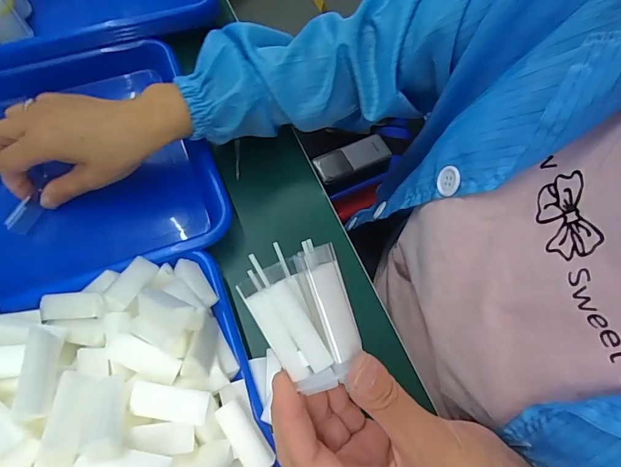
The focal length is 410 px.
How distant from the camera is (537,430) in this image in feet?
0.729

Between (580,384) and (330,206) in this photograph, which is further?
(330,206)

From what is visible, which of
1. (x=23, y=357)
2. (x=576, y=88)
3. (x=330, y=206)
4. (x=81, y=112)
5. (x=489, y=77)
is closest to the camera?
(x=576, y=88)

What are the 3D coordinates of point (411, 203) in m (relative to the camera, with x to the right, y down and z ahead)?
(0.080, -0.024, 0.325)

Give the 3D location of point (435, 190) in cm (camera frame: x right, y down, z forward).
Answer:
(8.8, -3.0, 28.7)

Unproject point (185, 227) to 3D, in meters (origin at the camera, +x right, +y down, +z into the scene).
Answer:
(-0.124, -0.006, 0.407)

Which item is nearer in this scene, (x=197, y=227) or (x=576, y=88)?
(x=576, y=88)

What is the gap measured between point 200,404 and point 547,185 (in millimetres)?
235

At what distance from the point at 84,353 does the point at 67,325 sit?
0.101 ft

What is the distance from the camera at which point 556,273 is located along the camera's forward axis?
217 millimetres

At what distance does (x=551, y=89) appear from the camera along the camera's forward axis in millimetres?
214

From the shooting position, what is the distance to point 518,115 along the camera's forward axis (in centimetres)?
23.0

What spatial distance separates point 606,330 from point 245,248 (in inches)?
10.63

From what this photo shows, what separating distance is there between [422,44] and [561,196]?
156 mm

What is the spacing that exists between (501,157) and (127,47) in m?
0.378

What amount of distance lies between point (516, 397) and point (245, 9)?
66.52 inches

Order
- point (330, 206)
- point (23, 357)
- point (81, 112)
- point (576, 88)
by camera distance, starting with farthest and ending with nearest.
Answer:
point (330, 206), point (81, 112), point (23, 357), point (576, 88)

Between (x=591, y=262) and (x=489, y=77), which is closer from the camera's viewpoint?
(x=591, y=262)

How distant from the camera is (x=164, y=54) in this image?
0.429m

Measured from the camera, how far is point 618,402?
0.184 metres

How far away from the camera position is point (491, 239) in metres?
0.248

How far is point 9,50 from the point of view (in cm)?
39.4

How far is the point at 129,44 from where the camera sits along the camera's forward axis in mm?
419
